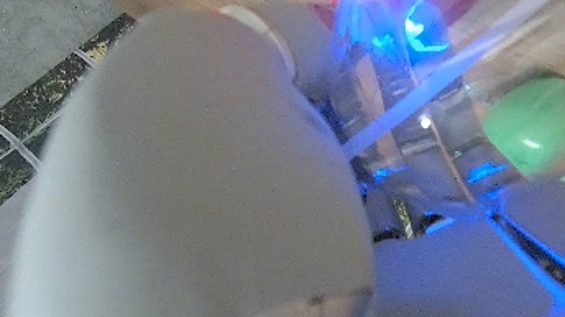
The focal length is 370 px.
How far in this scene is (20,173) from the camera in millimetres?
783

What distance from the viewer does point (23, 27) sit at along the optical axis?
2.851 ft

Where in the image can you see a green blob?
(534, 122)

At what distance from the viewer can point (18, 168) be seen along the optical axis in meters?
0.792

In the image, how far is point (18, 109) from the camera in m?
0.884

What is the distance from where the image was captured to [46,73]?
930 millimetres

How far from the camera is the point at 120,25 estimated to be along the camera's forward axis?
95.0 centimetres
